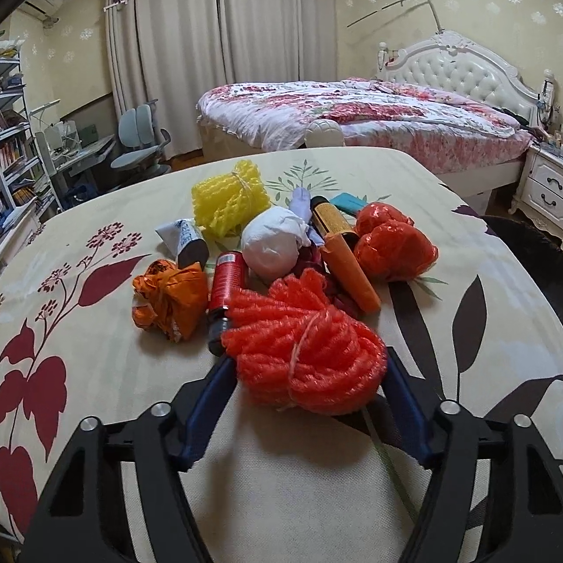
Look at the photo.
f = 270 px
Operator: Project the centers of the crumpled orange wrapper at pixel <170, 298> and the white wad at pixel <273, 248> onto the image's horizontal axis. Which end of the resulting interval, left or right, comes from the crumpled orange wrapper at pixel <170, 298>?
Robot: left
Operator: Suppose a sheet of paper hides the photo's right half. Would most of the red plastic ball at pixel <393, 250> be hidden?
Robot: yes
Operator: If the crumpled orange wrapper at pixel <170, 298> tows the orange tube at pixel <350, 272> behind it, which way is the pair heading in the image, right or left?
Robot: left
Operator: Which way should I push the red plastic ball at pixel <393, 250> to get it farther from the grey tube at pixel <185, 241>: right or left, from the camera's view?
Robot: right
